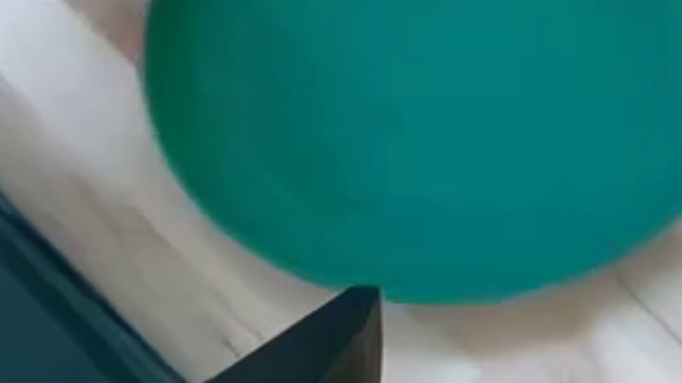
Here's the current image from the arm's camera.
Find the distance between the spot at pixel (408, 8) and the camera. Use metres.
0.354

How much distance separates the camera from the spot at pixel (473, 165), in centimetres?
31.4

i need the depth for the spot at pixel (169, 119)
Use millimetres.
333

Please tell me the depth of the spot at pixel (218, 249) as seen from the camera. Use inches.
13.1

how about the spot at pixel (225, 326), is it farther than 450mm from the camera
nope

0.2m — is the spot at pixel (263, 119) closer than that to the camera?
nope

